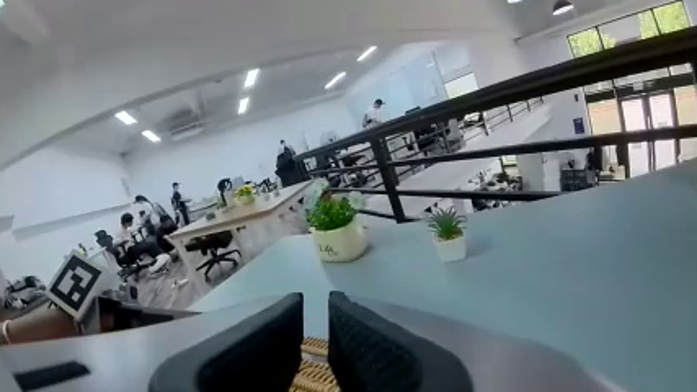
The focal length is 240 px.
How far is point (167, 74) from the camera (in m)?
2.186
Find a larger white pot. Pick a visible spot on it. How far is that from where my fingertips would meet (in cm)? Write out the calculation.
Where the fingertips would meet: at (303, 288), depth ≈ 10.7 cm
Larger white pot: at (340, 245), depth ≈ 51.7 cm
Forward = object depth - fingertip depth = 51.7 - 10.7 = 41.0 cm
Right of the fingertips ≈ 5.4 cm
Down from the fingertips ≈ 10.4 cm
Total distance = sqrt(forward^2 + right^2 + down^2) = sqrt(41.0^2 + 5.4^2 + 10.4^2) = 42.6 cm
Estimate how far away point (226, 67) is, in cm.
241.5
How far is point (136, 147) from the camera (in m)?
4.439
